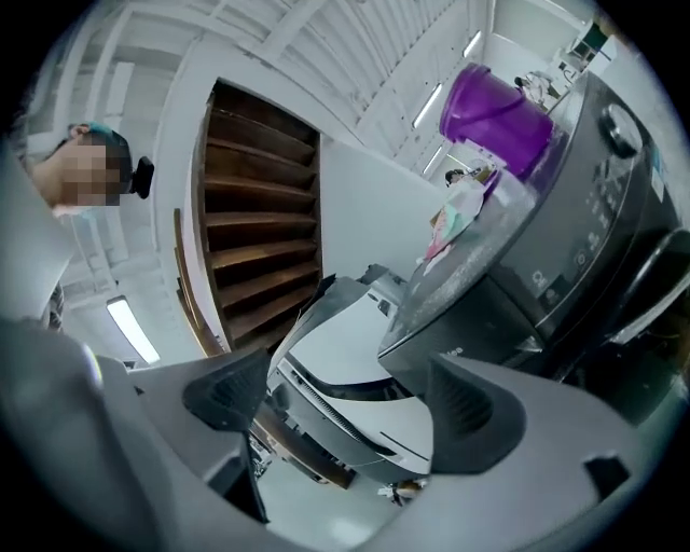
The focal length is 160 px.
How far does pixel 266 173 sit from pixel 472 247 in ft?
5.09

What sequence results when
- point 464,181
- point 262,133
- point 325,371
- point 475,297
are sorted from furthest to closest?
point 262,133, point 325,371, point 464,181, point 475,297

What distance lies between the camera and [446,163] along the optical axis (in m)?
3.88

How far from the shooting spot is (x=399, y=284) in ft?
4.09

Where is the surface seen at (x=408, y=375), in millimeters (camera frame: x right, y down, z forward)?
(90, 149, 207)

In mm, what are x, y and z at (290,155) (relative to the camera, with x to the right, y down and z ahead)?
(-557, -1179, 1374)

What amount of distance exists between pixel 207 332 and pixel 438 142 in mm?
6058

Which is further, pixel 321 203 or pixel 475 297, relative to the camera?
pixel 321 203

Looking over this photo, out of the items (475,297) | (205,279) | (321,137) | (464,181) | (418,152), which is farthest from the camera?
(418,152)

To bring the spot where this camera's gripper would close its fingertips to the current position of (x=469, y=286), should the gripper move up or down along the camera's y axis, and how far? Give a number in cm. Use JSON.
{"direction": "up", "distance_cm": 4.0}

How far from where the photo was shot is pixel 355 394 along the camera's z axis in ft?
1.44

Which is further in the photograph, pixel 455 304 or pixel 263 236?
pixel 263 236

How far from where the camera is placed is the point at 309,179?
5.382 feet

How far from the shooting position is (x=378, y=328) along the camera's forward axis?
0.51 metres

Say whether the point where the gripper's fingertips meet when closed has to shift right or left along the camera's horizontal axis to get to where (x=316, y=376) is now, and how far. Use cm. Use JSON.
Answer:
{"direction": "left", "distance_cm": 9.2}

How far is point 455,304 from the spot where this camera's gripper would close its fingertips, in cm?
13.9

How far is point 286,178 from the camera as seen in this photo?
139.2 cm

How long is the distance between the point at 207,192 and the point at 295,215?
34.28 inches

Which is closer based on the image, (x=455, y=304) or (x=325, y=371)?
(x=455, y=304)

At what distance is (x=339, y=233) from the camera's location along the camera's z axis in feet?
5.61

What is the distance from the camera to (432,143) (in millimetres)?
3342

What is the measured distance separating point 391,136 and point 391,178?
197.2 cm

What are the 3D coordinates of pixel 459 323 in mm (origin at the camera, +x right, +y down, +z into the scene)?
(127, 56, 157)

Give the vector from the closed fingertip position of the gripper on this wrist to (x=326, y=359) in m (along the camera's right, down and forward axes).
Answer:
(-0.057, 0.219, 0.372)

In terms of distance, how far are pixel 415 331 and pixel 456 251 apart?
0.627 feet

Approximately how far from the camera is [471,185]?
34.7cm

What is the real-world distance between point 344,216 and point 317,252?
0.52 meters
